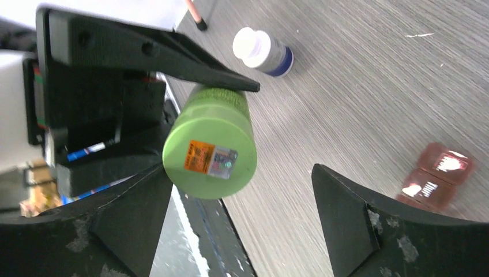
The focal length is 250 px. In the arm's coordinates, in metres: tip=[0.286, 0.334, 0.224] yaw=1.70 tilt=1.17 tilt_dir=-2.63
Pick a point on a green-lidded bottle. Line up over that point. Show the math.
Green-lidded bottle: at (209, 149)
Spot straight below the gripper: (240, 167)
Gap right in the image ≈ 0.004 m
Gap up in the image ≈ 0.009 m
Image right, in the arm's axes = (cos(yaw), sin(yaw)) = (cos(1.70), sin(1.70)) = (-0.129, 0.992)
Image up, in the arm's axes = (-sin(yaw), cos(yaw)) = (-0.992, -0.129)
Move = gap right × image right + gap up × image up = 0.004 × (-0.129, 0.992) + 0.009 × (-0.992, -0.129) = (-0.009, 0.003) m
Target = tip + move = (0.286, 0.334) + (-0.009, 0.003) = (0.277, 0.337) m
Distance to move = √((-0.009)² + 0.003²) = 0.009 m
Lined up before moving (within 0.02 m)? 0.009 < 0.02, so yes
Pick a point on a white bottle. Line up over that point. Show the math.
White bottle: at (265, 55)
Spot straight below the gripper: (240, 167)
Gap right in the image ≈ -0.085 m, ignoring height (the point only appears right of the landing spot because of the viewpoint)
Gap up in the image ≈ 0.152 m
Image right, in the arm's axes = (cos(yaw), sin(yaw)) = (cos(1.70), sin(1.70)) = (-0.129, 0.992)
Image up, in the arm's axes = (-sin(yaw), cos(yaw)) = (-0.992, -0.129)
Move = gap right × image right + gap up × image up = -0.085 × (-0.129, 0.992) + 0.152 × (-0.992, -0.129) = (-0.140, -0.104) m
Target = tip + move = (0.286, 0.334) + (-0.140, -0.104) = (0.146, 0.230) m
Distance to move = √((-0.140)² + (-0.104)²) = 0.174 m
Lined up before moving (within 0.02 m)? 0.174 ≥ 0.02, so no
